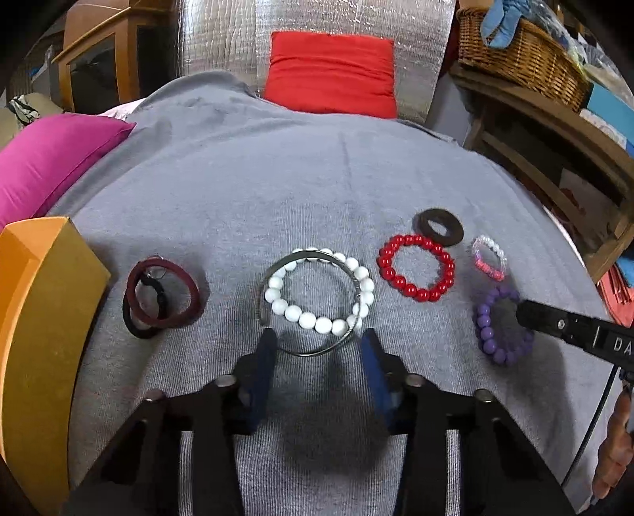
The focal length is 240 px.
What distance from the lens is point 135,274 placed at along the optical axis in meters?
0.13

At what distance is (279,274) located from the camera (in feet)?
0.51

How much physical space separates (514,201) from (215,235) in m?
0.44

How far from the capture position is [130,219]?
0.618ft

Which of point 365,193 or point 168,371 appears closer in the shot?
point 168,371

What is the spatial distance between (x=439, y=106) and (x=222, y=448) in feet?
3.67

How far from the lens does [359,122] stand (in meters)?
0.43

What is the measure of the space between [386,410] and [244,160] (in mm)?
288

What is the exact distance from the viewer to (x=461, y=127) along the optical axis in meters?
0.77

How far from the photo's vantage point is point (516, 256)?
0.21 m

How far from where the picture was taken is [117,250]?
0.16 meters

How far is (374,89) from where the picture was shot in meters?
0.55

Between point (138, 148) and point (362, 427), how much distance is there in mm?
457

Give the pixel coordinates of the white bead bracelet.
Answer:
(316, 322)

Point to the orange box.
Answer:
(35, 317)

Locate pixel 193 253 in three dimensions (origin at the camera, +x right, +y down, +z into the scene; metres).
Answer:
(-0.094, -0.014, 0.168)

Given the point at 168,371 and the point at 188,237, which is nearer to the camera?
the point at 168,371

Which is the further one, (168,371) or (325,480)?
(168,371)

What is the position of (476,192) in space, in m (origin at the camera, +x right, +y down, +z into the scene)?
(0.232, -0.117, 0.287)
